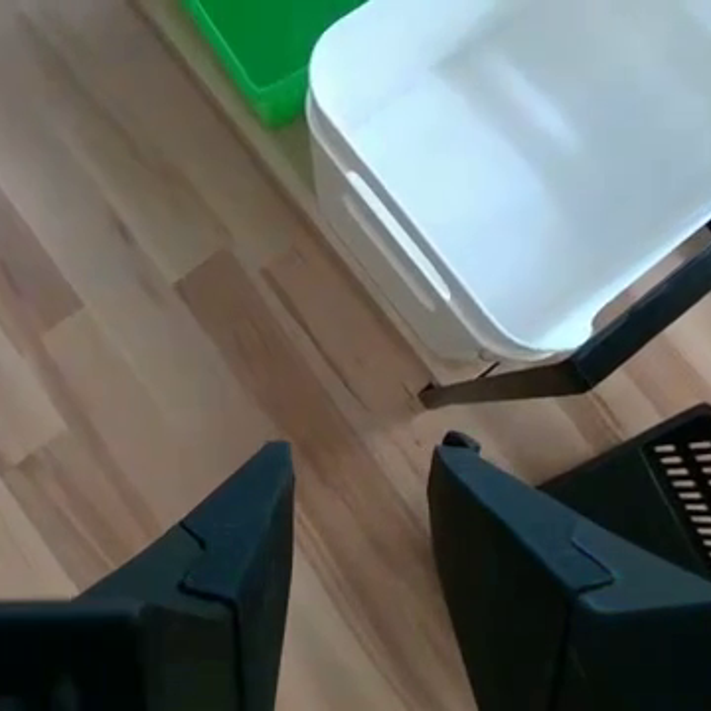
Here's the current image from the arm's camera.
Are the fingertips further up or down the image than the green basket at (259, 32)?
down
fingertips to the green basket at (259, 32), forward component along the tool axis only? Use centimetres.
32.1 cm
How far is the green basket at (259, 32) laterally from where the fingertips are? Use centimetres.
3.9 cm to the left
